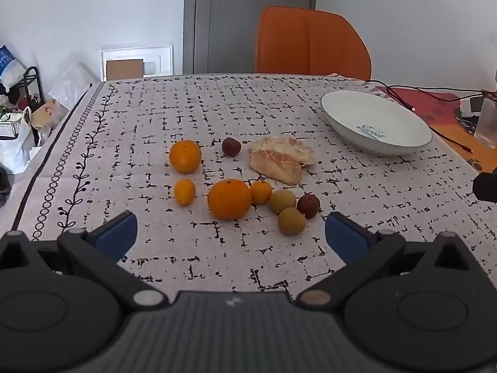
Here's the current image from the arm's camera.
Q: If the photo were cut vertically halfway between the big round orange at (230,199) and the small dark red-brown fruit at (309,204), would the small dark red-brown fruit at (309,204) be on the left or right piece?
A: Right
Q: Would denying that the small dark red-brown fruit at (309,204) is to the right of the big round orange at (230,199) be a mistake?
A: Yes
